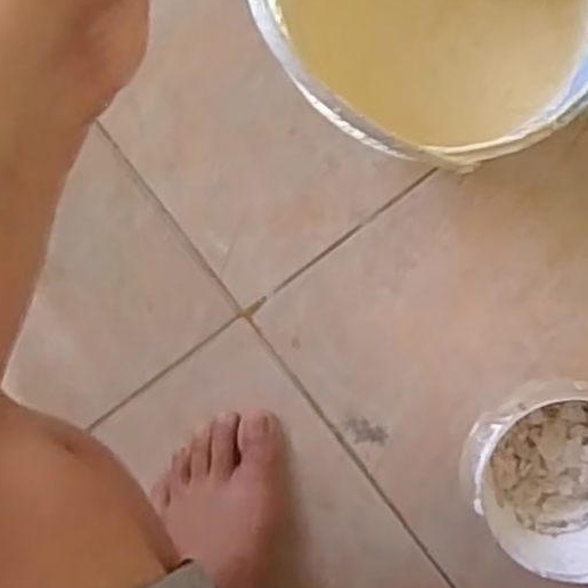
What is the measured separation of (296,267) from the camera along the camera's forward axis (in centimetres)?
57.5

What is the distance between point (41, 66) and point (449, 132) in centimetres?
40.1

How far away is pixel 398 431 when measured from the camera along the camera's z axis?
59.3 cm

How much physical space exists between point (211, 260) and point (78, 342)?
12.6cm

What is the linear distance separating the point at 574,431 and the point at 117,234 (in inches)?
14.12

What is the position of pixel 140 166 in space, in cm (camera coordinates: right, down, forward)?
(-11.1, -9.4, 58.0)

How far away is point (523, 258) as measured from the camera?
544 millimetres

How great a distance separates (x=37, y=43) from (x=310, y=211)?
15.65 inches

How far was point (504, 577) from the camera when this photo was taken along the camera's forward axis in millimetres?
596

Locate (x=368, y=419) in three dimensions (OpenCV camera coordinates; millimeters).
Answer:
(57, 93, 592)

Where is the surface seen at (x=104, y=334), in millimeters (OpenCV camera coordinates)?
(-142, 29, 619)

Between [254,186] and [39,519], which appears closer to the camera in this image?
[39,519]

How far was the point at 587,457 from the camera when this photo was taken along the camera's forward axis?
1.729 feet

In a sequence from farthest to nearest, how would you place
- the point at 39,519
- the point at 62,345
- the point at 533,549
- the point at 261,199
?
the point at 62,345 > the point at 261,199 > the point at 533,549 > the point at 39,519

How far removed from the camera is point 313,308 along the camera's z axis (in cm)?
58.0

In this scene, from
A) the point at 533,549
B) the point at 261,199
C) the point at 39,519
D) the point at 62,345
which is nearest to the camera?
the point at 39,519

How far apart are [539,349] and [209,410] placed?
9.83 inches

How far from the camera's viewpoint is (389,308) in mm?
573

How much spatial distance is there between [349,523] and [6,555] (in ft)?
1.22

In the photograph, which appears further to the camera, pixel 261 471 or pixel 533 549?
pixel 261 471

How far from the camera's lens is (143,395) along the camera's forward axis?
2.044 feet

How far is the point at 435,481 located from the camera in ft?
1.96
